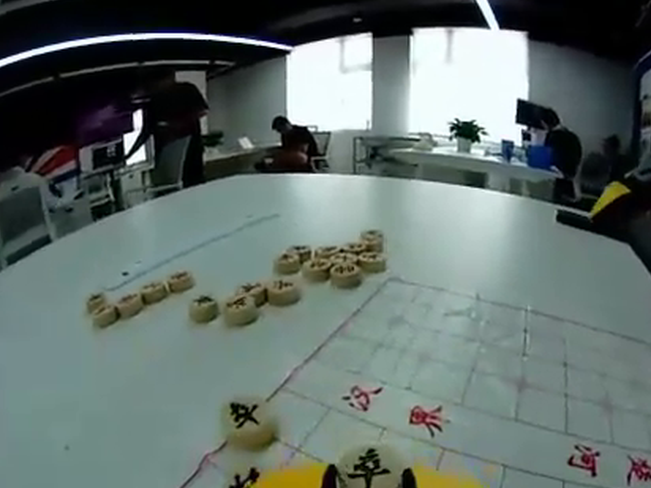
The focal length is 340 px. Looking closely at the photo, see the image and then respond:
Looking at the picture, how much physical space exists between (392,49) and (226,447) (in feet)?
17.643

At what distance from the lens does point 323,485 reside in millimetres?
85

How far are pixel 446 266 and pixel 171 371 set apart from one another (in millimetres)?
261

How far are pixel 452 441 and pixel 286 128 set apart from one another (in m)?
4.079

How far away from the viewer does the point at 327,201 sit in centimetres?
62.5

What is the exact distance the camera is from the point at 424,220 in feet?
1.557

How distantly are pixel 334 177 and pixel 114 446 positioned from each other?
0.858m

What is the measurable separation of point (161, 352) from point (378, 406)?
0.508ft

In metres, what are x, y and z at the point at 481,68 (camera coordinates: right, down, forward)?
(2.004, -2.555, 3.805)

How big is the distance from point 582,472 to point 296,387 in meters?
0.158

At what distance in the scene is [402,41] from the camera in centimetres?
429.1

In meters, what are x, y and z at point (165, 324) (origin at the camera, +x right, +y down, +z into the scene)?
(-0.132, 0.059, 0.243)

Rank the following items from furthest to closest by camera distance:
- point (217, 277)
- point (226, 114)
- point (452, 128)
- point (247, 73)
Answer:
point (226, 114)
point (247, 73)
point (452, 128)
point (217, 277)

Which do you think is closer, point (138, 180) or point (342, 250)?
point (342, 250)

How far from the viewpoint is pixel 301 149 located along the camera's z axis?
153.27 inches

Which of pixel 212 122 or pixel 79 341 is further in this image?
pixel 212 122

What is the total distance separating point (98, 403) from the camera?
0.159 meters

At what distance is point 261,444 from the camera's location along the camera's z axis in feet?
0.432

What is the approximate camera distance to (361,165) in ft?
16.072

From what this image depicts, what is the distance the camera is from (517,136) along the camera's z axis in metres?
3.794

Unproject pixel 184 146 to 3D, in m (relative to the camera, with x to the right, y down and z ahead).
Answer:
(-1.029, -0.755, 2.222)

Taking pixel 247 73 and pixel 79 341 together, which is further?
pixel 247 73

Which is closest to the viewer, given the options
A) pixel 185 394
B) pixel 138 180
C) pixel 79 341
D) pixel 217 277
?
pixel 185 394
